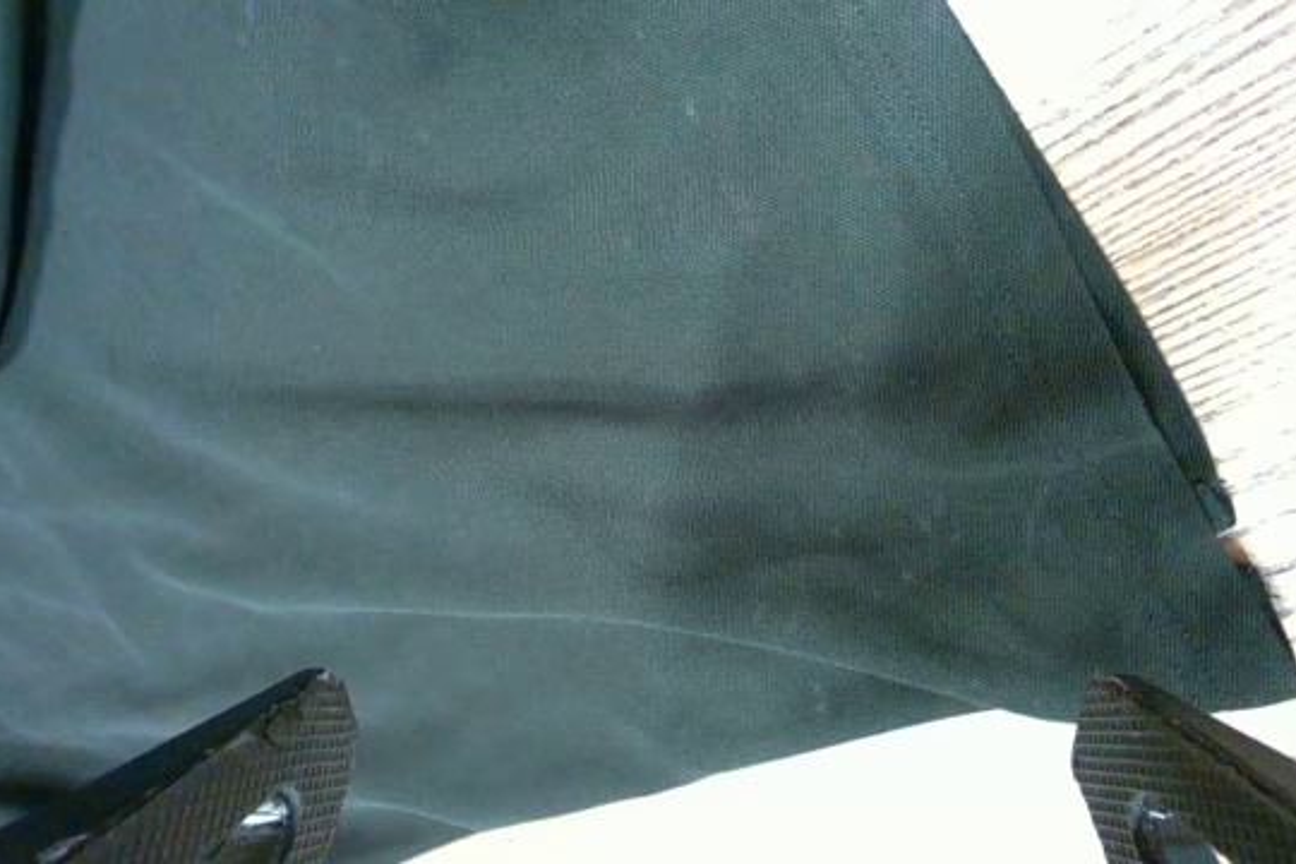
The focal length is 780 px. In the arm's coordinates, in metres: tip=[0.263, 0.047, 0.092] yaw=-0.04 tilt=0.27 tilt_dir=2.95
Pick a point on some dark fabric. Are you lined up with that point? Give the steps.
Dark fabric: at (579, 392)
Spot straight below the gripper: (828, 418)
Gap right in the picture ≈ -0.065 m
Gap up in the picture ≈ -0.001 m
Picture right, in the arm's axes = (cos(yaw), sin(yaw)) = (cos(-0.04), sin(-0.04)) = (0.999, -0.040)
Picture up, in the arm's axes = (-sin(yaw), cos(yaw)) = (0.040, 0.999)
Move = gap right * picture right + gap up * picture up = -0.065 * (0.999, -0.040) + (-0.001) * (0.040, 0.999) = (-0.065, 0.002) m
New position = tip + move = (0.263, 0.047) + (-0.065, 0.002) = (0.198, 0.049) m
Length of the move = sqrt((-0.065)^2 + 0.002^2) = 0.065 m
Lined up (within 0.02 m)? 0.065 >= 0.02, so no
